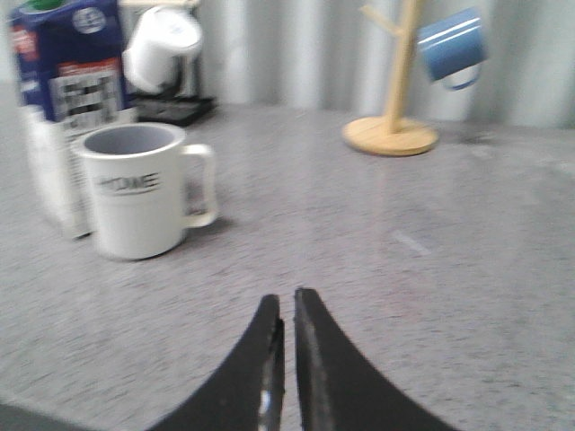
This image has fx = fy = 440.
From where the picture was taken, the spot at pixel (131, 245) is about 35.9 centimetres away.
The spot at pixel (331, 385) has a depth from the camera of 7.1 centimetres.
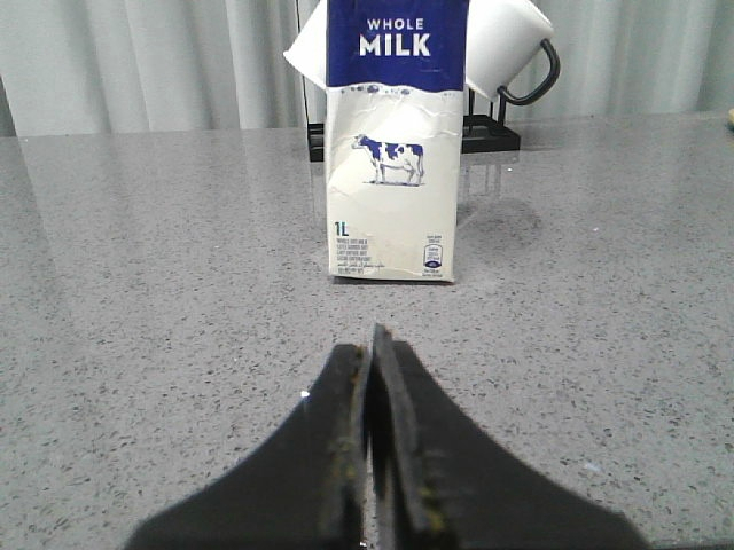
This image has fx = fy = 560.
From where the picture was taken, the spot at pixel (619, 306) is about 30.3 centimetres away.
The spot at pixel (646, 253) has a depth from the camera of 36.2 centimetres.
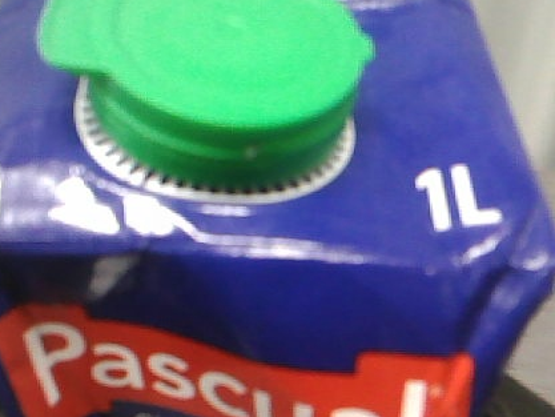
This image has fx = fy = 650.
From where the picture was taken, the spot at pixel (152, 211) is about 6.0 centimetres away.
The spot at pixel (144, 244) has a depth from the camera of 5.8 centimetres.
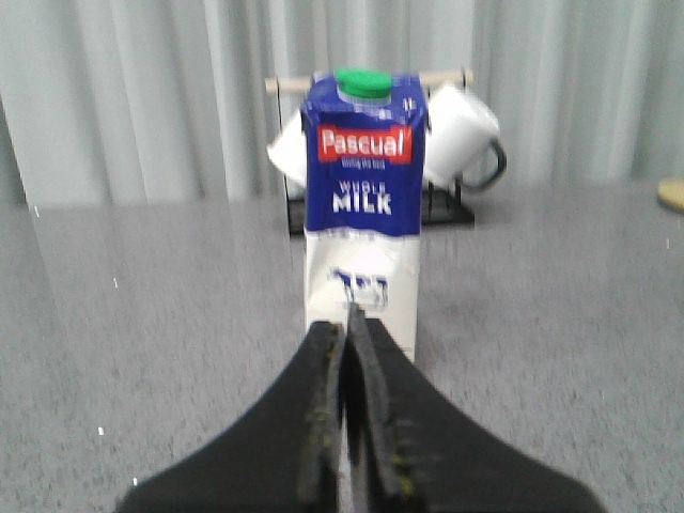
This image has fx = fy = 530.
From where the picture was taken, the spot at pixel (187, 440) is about 32.1 centimetres away.
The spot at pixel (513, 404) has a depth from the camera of 34.0 centimetres.
